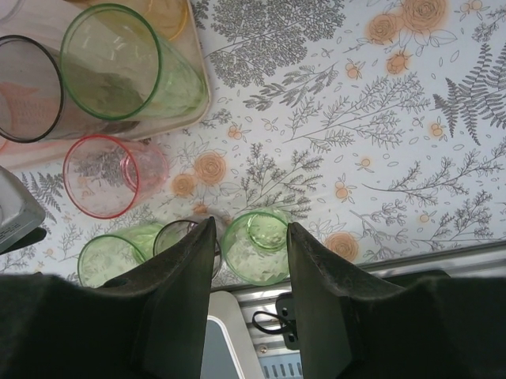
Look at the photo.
(1) Give the along-axis distance from the fingertip plane to the tray at x=14, y=158. Measure in millimetres.
Solution: 217
(2) Is the tray at x=14, y=158 sitting left or right of the fingertips?
Solution: left
